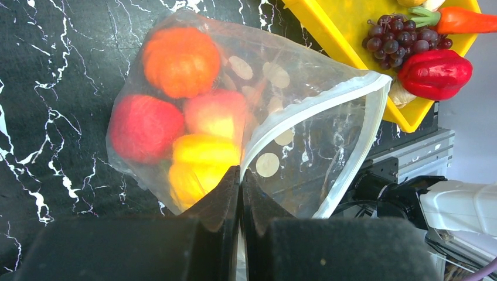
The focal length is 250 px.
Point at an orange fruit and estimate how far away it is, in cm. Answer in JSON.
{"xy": [181, 58], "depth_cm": 25.4}
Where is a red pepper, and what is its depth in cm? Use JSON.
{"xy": [433, 70], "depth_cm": 38.7}
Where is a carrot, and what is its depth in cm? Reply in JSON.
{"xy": [463, 20], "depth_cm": 41.4}
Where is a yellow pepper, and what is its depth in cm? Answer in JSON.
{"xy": [201, 160], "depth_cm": 23.4}
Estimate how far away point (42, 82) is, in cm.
26.8
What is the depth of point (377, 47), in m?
0.394
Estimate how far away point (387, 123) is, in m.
0.503
